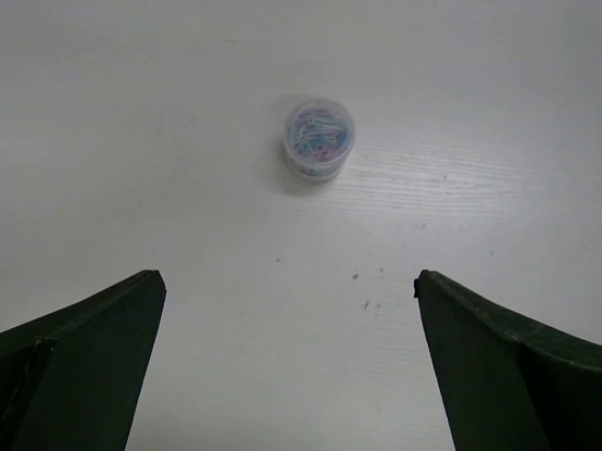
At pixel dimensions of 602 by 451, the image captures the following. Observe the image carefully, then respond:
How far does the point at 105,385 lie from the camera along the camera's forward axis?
107mm

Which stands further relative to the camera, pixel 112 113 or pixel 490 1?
pixel 490 1

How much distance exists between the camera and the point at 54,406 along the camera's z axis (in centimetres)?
8.6

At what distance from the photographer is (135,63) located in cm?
40.5

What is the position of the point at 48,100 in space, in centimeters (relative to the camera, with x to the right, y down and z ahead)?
(-23.5, -11.6, 39.6)

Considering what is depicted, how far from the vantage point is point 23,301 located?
368 millimetres

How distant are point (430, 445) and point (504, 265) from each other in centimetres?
17.2

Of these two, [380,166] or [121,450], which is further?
[380,166]

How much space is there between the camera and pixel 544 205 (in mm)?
395

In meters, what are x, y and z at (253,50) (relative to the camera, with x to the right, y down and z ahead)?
(-0.045, -0.168, 0.411)

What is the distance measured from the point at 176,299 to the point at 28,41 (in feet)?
0.93

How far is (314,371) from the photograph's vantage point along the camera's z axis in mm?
367

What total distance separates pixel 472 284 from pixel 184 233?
264 millimetres

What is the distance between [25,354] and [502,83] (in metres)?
0.45

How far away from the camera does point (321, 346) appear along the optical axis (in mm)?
370

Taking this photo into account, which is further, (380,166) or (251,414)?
(380,166)

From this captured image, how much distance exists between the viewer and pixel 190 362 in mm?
365

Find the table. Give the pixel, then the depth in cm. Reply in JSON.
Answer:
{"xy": [118, 96], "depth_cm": 39.9}
